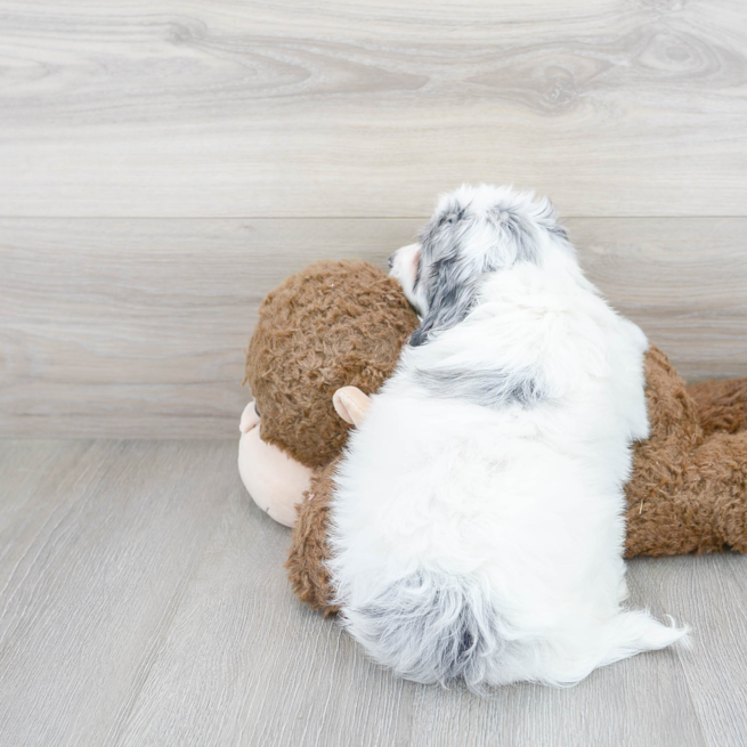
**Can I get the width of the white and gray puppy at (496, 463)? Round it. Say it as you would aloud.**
Sixteen centimetres

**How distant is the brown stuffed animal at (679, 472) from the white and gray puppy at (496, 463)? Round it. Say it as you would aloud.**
Fourteen centimetres

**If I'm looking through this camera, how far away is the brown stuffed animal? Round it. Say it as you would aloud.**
Sixty-one centimetres

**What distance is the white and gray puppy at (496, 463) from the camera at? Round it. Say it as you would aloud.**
Fifty-two centimetres

